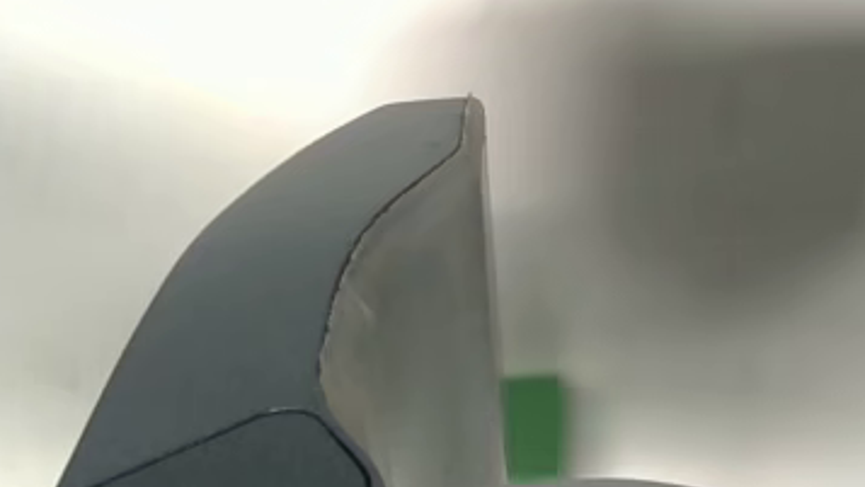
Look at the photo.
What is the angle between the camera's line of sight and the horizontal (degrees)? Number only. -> 51
